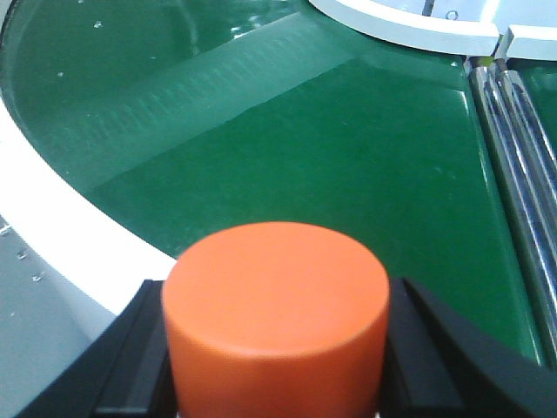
Query: Which is at a greater distance from the camera, pixel 323,62 or the orange capacitor @ 277,305?
Result: Pixel 323,62.
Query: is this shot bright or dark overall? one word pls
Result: Bright
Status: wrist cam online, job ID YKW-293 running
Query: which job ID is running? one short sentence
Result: The running job ID is YKW-293.
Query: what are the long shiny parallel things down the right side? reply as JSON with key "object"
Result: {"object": "metal rods"}
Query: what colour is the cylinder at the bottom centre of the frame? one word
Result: Orange
